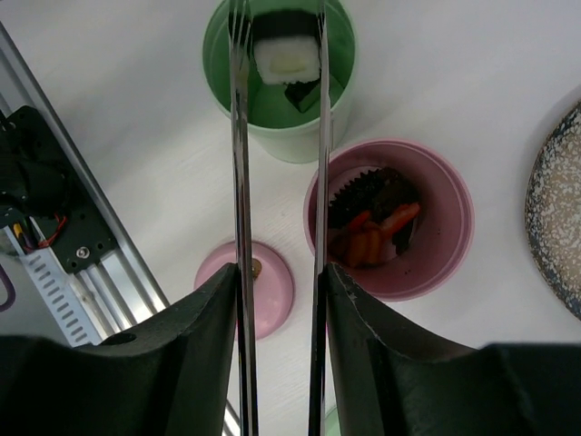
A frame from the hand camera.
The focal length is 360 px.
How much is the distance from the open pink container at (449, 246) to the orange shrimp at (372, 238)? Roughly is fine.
97mm
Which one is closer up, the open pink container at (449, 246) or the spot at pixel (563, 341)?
the open pink container at (449, 246)
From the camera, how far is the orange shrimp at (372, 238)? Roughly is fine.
337mm
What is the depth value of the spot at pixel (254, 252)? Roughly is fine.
369mm
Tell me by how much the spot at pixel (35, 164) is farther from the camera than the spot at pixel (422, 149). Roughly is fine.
145mm
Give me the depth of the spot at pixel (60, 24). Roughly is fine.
412mm
